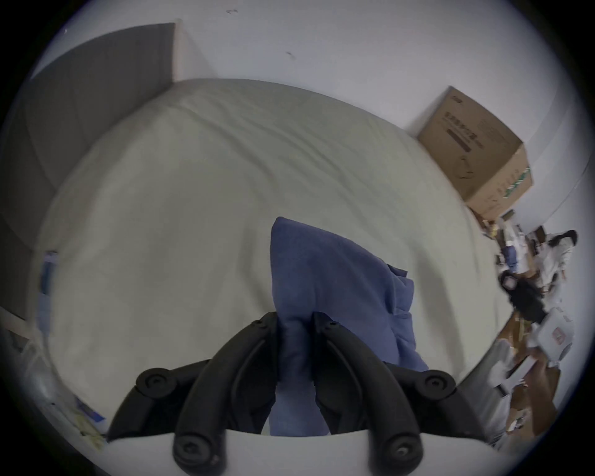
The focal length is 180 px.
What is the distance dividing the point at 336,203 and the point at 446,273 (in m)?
0.30

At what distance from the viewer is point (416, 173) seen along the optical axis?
1.665ft

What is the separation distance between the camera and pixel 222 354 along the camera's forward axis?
0.202 ft

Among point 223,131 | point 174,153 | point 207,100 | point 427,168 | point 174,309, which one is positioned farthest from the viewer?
point 427,168

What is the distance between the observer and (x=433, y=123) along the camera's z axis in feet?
2.45

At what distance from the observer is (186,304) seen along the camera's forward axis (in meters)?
0.16

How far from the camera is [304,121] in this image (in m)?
0.44

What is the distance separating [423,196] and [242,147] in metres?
0.50

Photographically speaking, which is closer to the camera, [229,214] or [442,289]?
[229,214]

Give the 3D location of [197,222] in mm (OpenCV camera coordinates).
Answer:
(-134, -21, 210)

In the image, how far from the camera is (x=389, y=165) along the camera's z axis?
1.473 ft

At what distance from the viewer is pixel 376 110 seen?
0.80m

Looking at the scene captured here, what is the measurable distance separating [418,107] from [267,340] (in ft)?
4.35

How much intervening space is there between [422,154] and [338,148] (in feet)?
2.17

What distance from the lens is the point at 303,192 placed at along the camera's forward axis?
28.5cm

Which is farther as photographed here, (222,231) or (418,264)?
(418,264)

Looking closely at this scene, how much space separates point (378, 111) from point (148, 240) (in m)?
1.19

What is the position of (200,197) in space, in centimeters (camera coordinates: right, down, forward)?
(-14.2, -6.1, 22.9)

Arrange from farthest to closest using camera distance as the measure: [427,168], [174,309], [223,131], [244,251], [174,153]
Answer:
[427,168]
[223,131]
[174,153]
[244,251]
[174,309]

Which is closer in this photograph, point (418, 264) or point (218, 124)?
point (418, 264)

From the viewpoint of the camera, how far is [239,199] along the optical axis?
0.24m

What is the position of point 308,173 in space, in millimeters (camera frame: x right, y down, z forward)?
(20, -123, 314)

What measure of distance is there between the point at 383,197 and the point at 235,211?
30.4 cm
